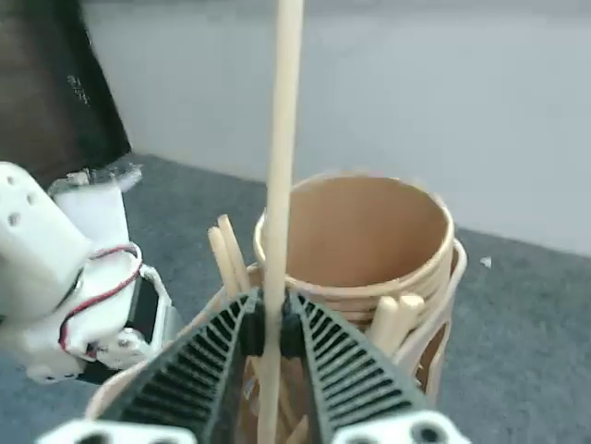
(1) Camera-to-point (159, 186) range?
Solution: 57.1cm.
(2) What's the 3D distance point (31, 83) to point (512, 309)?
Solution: 62.1cm.
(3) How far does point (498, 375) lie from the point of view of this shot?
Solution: 30.7cm.
